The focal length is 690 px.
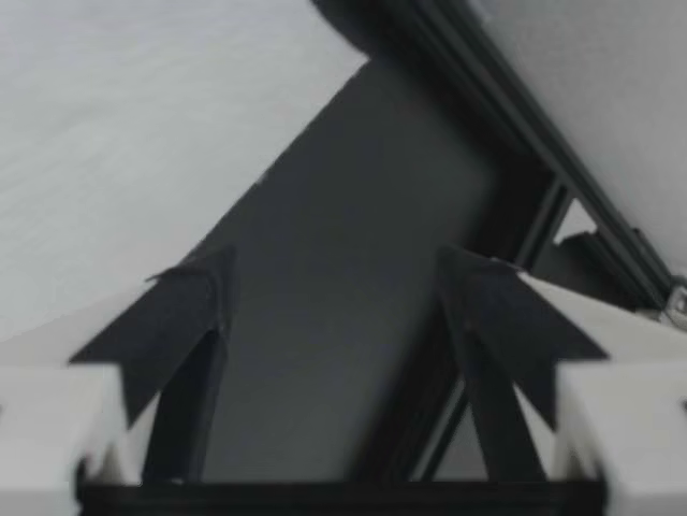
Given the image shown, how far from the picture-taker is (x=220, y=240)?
0.932 ft

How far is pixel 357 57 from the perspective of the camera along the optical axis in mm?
328

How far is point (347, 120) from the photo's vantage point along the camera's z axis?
0.325 meters

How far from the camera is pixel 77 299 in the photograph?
24.7 centimetres

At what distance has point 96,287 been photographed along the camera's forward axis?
0.251 m

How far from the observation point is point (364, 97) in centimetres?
33.2

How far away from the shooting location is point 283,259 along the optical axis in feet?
1.001

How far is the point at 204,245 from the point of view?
0.279m

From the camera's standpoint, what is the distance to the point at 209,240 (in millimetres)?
281
